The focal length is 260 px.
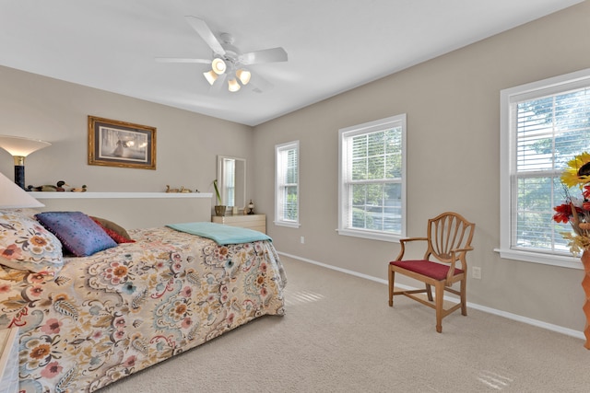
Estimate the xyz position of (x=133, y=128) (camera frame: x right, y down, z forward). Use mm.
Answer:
(-2542, -1072, 4008)

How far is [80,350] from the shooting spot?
1.39 meters

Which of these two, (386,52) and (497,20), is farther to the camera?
(386,52)

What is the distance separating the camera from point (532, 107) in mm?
2299

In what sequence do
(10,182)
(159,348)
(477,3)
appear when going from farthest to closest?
(477,3), (159,348), (10,182)

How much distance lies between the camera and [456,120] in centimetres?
271

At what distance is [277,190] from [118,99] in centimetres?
293

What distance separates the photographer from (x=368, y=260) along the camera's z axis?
350 centimetres

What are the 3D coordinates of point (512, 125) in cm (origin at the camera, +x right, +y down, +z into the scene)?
(203, -66, 238)

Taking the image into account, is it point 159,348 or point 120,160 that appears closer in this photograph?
point 159,348

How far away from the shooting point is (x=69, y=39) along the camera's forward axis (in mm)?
2525

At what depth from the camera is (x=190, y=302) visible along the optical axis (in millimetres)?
1841

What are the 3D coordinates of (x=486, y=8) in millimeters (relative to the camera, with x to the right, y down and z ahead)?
(1602, -1575, 2137)

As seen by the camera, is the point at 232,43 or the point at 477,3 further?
the point at 232,43

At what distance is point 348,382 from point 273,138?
429 centimetres

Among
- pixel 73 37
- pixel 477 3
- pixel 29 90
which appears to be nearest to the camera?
pixel 477 3

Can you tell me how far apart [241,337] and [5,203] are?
1696 millimetres

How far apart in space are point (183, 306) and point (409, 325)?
73.2 inches

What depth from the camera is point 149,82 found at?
351cm

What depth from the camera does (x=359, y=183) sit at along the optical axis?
3676mm

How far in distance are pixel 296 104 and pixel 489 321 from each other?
380 centimetres

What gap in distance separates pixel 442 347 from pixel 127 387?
2119 mm

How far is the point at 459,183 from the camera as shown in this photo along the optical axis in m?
2.70
